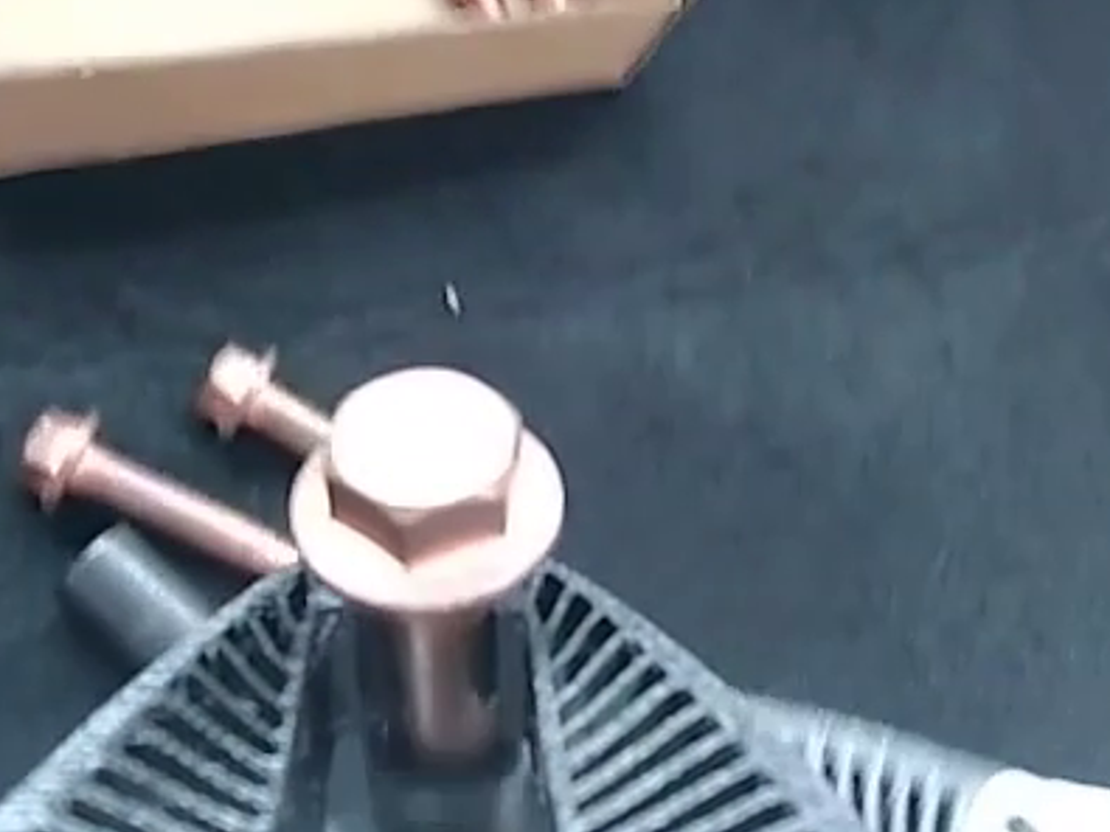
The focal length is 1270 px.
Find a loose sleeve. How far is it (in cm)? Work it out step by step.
Position in the image: (130, 586)
Opposite edges: (102, 632), (164, 564)
Size in the image = √((164 - 102)² + (632 - 564)²) = 92 px
Real size ≈ 1.6 cm
Depth = focal length × real size / size in the image = 1270 × 1.6 / 92 = 22.1 cm
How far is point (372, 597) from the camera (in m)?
0.101
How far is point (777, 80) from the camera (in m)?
0.326
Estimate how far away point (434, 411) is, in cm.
10.3
